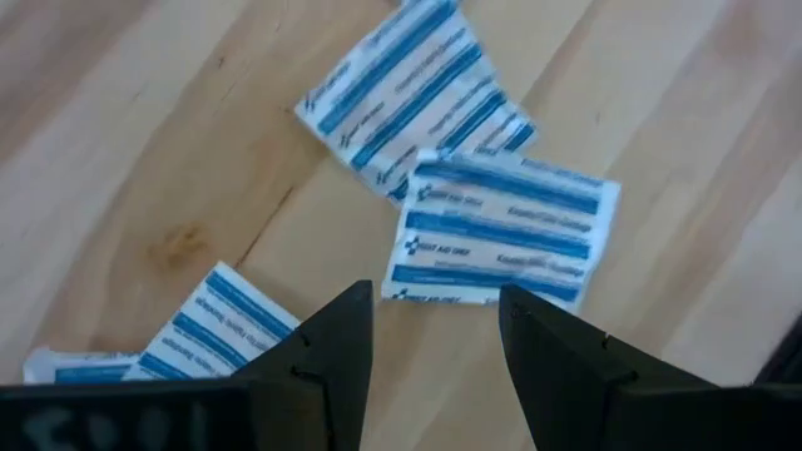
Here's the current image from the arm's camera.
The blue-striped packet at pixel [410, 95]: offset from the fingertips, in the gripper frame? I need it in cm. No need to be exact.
left by 1, then up by 5, then forward by 4

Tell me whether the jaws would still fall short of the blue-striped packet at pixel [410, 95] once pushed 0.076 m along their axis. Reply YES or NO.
NO

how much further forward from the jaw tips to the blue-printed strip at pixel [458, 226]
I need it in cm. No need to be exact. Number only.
4

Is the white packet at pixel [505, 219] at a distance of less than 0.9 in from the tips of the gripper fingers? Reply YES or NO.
NO

